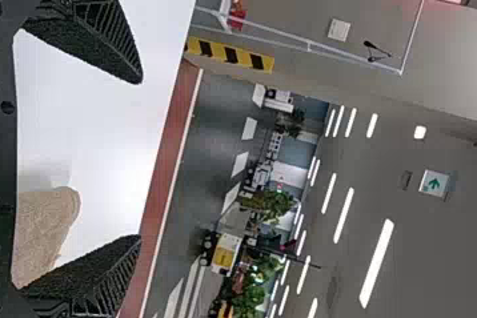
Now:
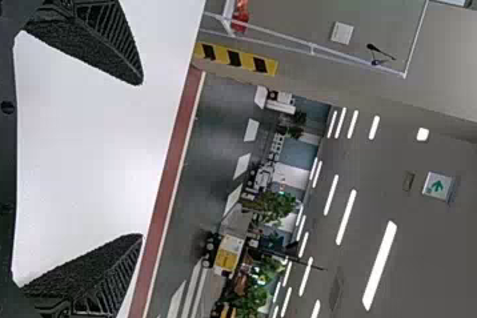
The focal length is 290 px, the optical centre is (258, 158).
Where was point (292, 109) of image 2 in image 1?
[290, 108]
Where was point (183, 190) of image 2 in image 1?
[180, 189]
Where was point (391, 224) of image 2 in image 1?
[388, 222]
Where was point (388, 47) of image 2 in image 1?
[384, 44]
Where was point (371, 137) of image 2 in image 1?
[368, 136]
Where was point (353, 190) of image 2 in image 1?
[351, 189]
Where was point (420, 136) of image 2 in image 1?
[417, 134]
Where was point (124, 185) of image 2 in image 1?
[112, 178]
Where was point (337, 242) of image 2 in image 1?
[335, 241]
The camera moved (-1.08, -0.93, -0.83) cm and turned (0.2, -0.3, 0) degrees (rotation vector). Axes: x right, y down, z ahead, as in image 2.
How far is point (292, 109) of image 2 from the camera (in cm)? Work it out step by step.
Same point in image 1: (290, 108)
Lens distortion: small
Without the rotation = (290, 108) rotated by (-0.2, 0.3, 0) degrees = (292, 109)
Disparity in x = 292 − 292 = 0 px, too small to triangulate
Depth ≈ 895.1 cm
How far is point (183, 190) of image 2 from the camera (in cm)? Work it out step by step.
Same point in image 1: (180, 189)
Lens distortion: small
Without the rotation = (180, 189) rotated by (-0.2, 0.3, 0) degrees = (182, 190)
Disparity in x = 182 − 183 = -1 px, too small to triangulate
Depth ≈ 346.5 cm
